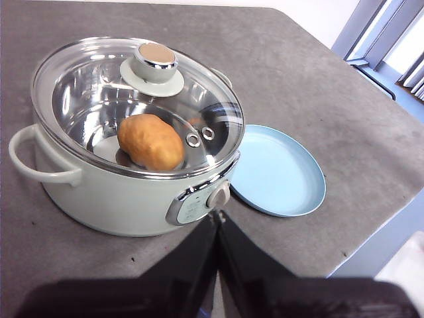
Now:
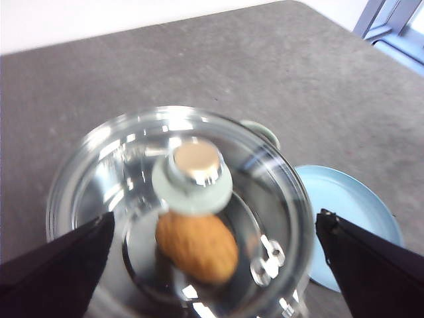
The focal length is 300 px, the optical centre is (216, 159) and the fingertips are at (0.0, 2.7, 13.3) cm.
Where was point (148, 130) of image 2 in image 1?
[124, 55]
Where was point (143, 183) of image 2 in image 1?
[117, 104]
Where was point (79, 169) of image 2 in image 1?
[66, 64]
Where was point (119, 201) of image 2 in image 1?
[96, 109]
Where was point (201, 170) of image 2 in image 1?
[158, 62]
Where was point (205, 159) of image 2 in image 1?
[163, 57]
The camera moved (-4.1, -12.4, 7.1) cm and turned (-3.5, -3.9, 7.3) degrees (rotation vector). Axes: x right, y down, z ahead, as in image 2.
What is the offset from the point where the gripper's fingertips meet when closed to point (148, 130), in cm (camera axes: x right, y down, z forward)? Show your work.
In image 1: (124, 55)
Lens distortion: small
With the camera's turn undone = (124, 55) rotated by (3.5, 3.9, -7.3) degrees = (131, 48)
Parallax in y = 48 - 130 = -82 px
Pixels from centre = 48 - 159 = -111 px
Depth = (focal length * move down - pixels from centre * move ahead) / parallax = (300 * (-12.4) - (-111) * 7.1) / (-82) = (-3720 - (-788.1)) / (-82) = -2931.9 / (-82) = 35.8 cm
Right of the camera = (x - centre x) * depth / focal length = (148 - 216) * 35.8 / 300 = -8.1 cm
Down from the camera = (y - centre y) * depth / focal length = (130 - 159) * 35.8 / 300 = -3.5 cm
From the fingertips = (right, down, depth) - fingertips = (-8.1, -3.5, 35.8) - (0.0, 2.7, 13.3) = (-8.1, -6.2, 22.5) cm
Is that point where the fingertips would close? no
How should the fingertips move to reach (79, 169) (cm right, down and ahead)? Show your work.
In image 1: (66, 64)
Lens distortion: small
With the camera's turn undone = (66, 64) rotated by (3.5, 3.9, -7.3) degrees = (76, 65)
Parallax in y = 65 - 169 = -104 px
Pixels from centre = 65 - 159 = -94 px
Depth = (focal length * move down - pixels from centre * move ahead) / parallax = (300 * (-12.4) - (-94) * 7.1) / (-104) = (-3720 - (-667.4)) / (-104) = -3052.6 / (-104) = 29.4 cm
Right of the camera = (x - centre x) * depth / focal length = (79 - 216) * 29.4 / 300 = -13.4 cm
Down from the camera = (y - centre y) * depth / focal length = (169 - 159) * 29.4 / 300 = 1.0 cm
From the fingertips = (right, down, depth) - fingertips = (-13.4, 1.0, 29.4) - (0.0, 2.7, 13.3) = (-13.4, -1.7, 16.1) cm
Is that point where the fingertips would close? no
